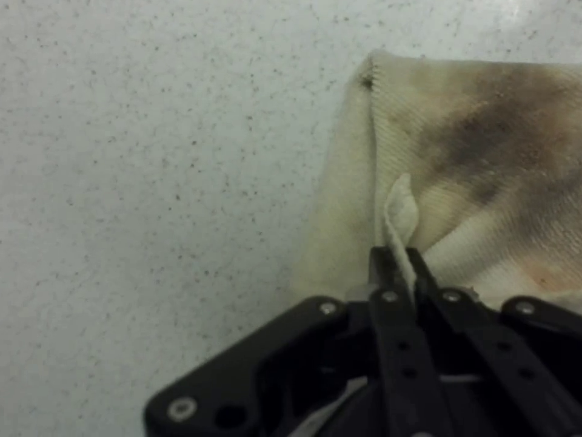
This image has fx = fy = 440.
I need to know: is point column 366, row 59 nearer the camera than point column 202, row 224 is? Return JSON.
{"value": true}

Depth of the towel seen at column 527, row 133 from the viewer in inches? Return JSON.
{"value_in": 7}

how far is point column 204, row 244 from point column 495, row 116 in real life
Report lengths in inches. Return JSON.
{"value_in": 6}

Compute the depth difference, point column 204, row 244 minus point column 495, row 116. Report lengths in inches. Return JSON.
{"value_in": 2}

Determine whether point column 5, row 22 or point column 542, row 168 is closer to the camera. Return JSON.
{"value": "point column 542, row 168"}

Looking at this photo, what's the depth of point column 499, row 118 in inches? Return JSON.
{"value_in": 7}

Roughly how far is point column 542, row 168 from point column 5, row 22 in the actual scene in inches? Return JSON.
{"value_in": 10}

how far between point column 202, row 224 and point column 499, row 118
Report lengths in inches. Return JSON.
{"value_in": 6}

